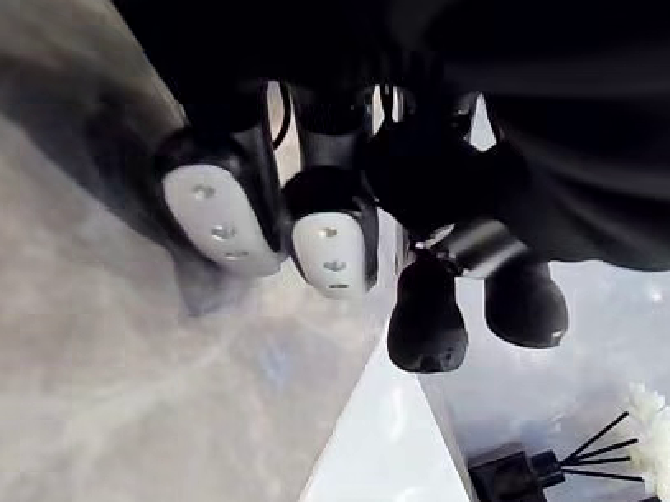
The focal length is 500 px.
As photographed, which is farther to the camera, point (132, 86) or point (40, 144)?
point (132, 86)

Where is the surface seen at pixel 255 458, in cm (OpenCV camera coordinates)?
(-1.5, 3.9, 9.2)

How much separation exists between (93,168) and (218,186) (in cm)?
1.8

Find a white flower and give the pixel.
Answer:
[664,445]

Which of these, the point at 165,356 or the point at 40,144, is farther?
the point at 165,356

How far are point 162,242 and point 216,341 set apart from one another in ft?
0.063

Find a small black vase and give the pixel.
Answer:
(522,481)

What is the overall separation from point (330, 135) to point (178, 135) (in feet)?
0.078

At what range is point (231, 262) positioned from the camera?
0.316ft

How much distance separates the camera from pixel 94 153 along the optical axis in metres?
0.069

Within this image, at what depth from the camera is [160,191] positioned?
84 mm

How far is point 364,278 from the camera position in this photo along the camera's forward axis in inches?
4.08

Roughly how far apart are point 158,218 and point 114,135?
0.050ft

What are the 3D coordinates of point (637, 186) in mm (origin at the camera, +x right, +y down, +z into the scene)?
(32, -7, 49)

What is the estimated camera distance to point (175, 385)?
0.083 m

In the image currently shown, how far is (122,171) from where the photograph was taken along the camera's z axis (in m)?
0.076

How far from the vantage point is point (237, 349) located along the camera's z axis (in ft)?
0.307

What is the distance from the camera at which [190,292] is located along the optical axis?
0.084m
